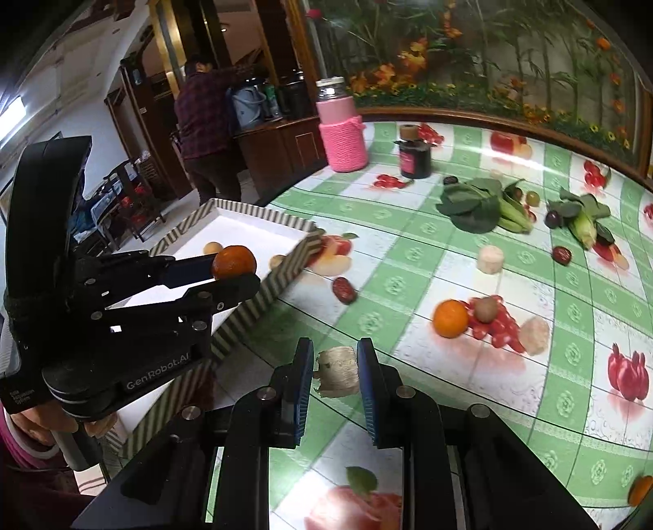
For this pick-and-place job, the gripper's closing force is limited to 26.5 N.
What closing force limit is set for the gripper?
26.5 N
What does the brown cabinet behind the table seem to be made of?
Wood
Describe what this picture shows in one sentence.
A black two-jaw gripper holds a pale chunk over a green-and-white fruit-patterned tablecloth with small fruit and vegetable items, a tray and bottles, while a person stands in the background.
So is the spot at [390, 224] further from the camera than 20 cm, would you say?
yes
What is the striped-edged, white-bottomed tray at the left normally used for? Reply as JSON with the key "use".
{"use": "holding or carrying items"}
